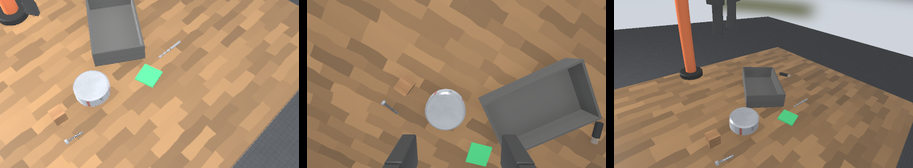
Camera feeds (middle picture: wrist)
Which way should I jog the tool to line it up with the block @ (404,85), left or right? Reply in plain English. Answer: In this image, the block @ (404,85) sits on the gripper's left.
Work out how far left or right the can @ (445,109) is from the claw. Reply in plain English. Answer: Centering the tool tip on the can @ (445,109) calls for a sideways translation of 27 mm to the left.
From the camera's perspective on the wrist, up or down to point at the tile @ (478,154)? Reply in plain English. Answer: The gripper, to aim squarely at the tile @ (478,154), must move in the image down.
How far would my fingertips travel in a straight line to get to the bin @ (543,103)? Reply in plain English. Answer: From the end effector fingertips to the bin @ (543,103) it is 329 mm.
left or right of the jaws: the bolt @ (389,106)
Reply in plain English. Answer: With respect to the fingers, the bolt @ (389,106) is located on the left.
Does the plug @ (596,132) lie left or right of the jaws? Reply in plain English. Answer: In the photo, the plug @ (596,132) is found to the right of the gripper.
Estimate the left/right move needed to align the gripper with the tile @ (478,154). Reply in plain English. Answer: The off-center distance of the tile @ (478,154) from the gripper centerline is 48 mm to the right.
